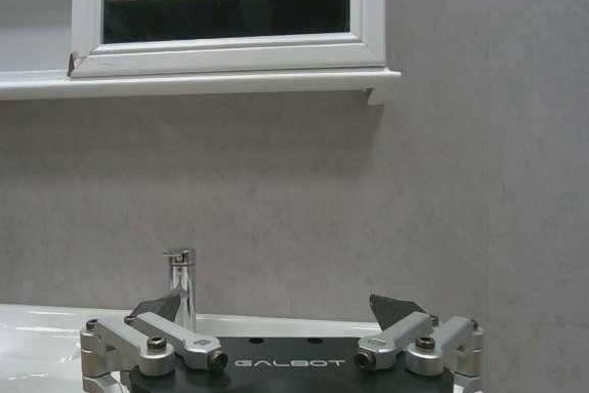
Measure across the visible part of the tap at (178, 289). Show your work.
Physical size ≈ 4.1 cm
Opposite edges: (169, 289), (195, 289)
Size in the image = 195 − 169 = 26 px
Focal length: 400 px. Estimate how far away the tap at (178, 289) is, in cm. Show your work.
Distance from the camera = focal length × physical size / size in the image = 400 × 4.1 / 26 = 63.1 cm
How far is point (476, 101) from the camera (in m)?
0.644
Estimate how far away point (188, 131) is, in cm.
70.7
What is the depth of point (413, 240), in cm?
65.4
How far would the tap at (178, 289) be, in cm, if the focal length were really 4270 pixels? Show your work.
Distance from the camera = focal length × physical size / size in the image = 4270 × 4.1 / 26 = 673.3 cm
